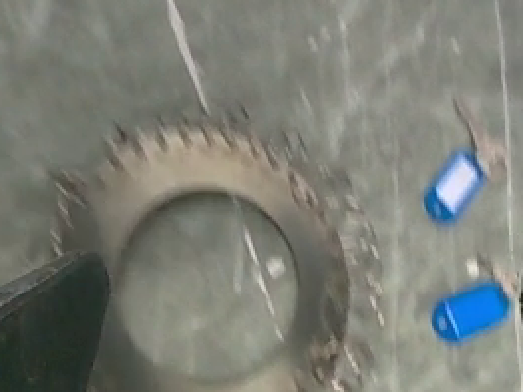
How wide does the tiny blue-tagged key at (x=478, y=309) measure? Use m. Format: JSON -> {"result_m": 0.024}
